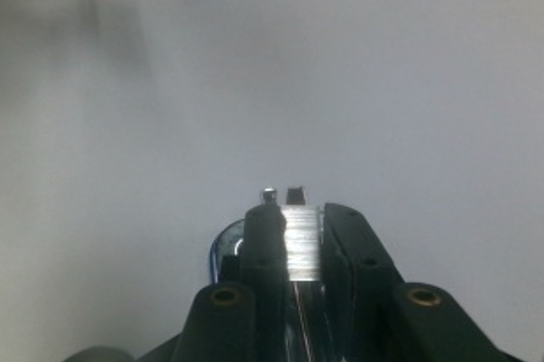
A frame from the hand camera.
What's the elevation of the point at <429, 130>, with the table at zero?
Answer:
approximately 0 mm
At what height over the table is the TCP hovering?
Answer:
approximately 47 mm
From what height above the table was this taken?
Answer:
approximately 147 mm
